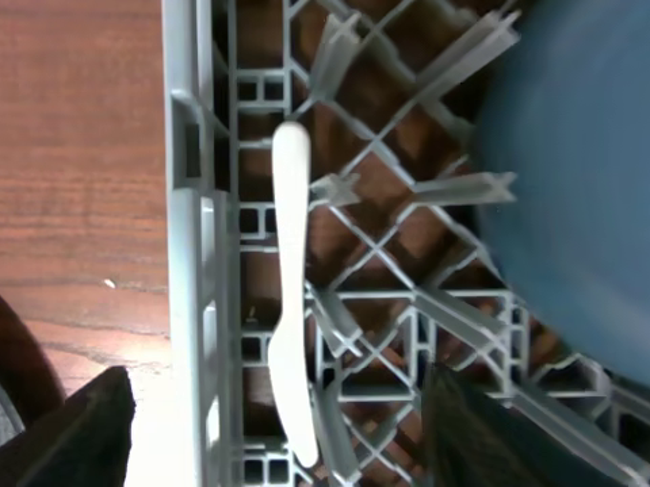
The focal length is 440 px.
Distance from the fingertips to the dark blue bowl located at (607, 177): 132mm.
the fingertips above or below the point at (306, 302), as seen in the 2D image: Below.
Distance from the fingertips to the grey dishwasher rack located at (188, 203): 73mm.
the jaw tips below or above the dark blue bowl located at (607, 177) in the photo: Below.
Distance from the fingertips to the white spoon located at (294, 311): 124mm.
